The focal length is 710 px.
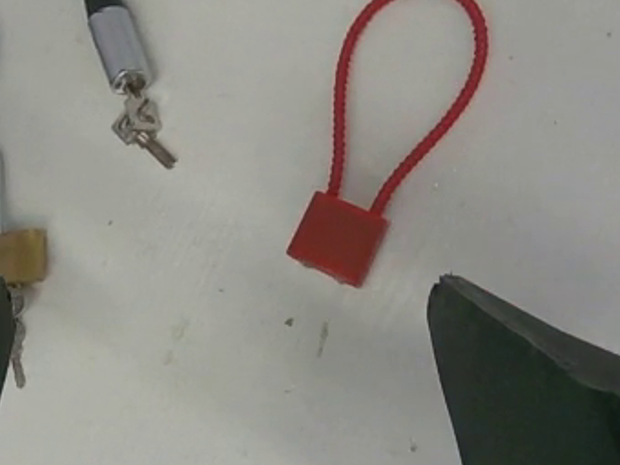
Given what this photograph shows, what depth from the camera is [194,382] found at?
325 millimetres

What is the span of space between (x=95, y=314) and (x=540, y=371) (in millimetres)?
274

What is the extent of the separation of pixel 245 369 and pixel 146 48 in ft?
0.546

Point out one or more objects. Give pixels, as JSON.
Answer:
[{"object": "red cable lock", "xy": [338, 237]}]

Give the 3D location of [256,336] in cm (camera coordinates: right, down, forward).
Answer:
(-2.5, 4.6, 32.1)

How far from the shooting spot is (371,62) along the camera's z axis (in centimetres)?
32.3

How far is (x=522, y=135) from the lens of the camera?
304 mm

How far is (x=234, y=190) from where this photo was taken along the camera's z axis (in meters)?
0.331

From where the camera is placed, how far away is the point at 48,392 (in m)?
0.341

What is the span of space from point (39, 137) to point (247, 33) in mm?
123

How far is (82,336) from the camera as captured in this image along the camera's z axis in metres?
0.340

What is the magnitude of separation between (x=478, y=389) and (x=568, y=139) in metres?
0.200

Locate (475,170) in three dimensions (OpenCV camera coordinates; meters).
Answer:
(0.068, -0.026, 0.307)

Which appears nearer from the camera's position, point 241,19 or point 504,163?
point 504,163

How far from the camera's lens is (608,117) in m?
0.298

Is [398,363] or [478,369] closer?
[478,369]

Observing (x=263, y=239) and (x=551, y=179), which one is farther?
(x=263, y=239)

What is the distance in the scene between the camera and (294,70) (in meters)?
0.331
